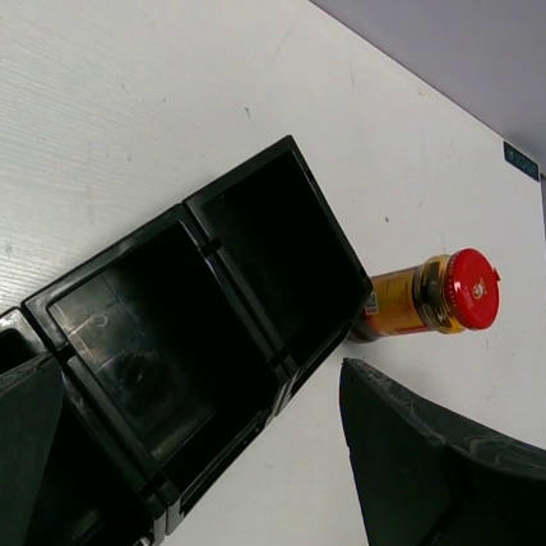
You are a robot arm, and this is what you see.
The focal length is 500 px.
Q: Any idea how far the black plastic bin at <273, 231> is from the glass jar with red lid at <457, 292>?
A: 6.1 inches
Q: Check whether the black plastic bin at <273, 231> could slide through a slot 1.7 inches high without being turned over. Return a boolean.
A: False
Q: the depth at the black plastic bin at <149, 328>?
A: 14.9 inches
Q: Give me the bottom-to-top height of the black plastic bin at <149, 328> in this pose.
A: 3.2 inches
